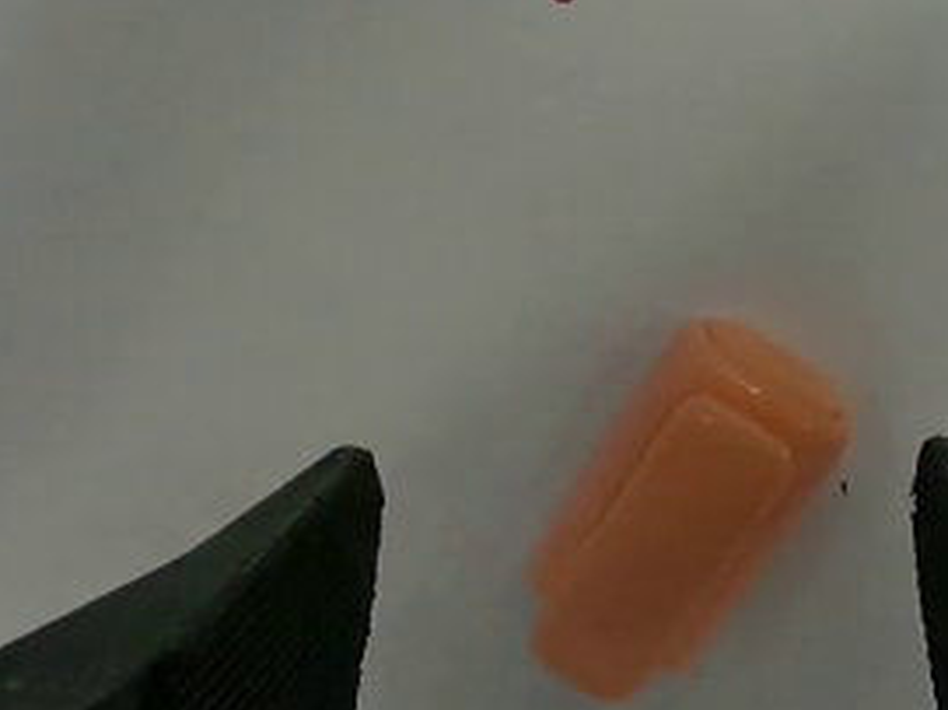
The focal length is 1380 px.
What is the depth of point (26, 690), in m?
0.084
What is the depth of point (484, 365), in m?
0.170
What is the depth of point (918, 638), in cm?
17.0
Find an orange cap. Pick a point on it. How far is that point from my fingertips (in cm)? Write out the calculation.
Where the fingertips would meet: at (637, 477), depth ≈ 14.9 cm
Orange cap: at (729, 431), depth ≈ 15.1 cm
Forward = object depth − fingertip depth = 15.1 − 14.9 = 0.2 cm
Right of the fingertips ≈ 1.0 cm
Down from the fingertips ≈ -0.5 cm
Total distance = √(forward² + right² + down²) = √(0.2² + 1.0² + (-0.5)²) = 1.1 cm
